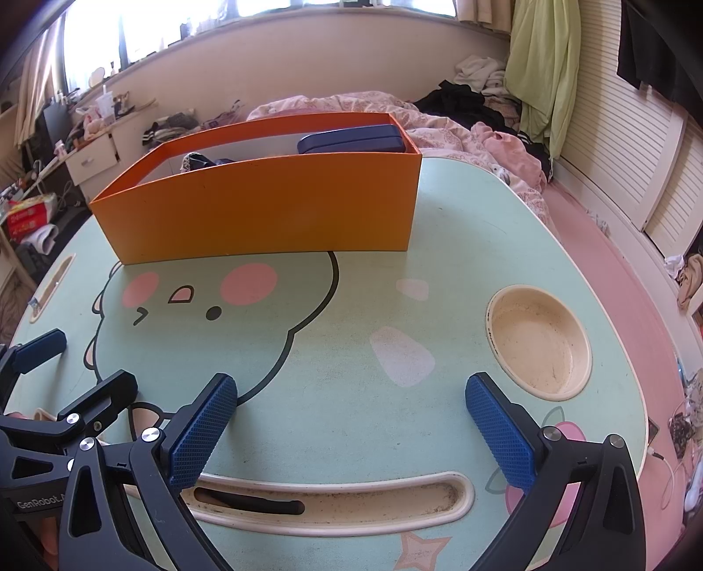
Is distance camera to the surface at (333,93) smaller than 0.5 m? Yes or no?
No.
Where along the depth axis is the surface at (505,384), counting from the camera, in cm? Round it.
It's about 11 cm away.
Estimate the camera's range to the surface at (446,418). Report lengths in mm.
Estimated at 102 mm.
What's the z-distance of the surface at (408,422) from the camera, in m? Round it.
Depth: 0.10 m.
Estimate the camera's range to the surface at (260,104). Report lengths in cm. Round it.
I'd estimate 101 cm.
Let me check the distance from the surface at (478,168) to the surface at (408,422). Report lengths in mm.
About 316 mm, straight-line.
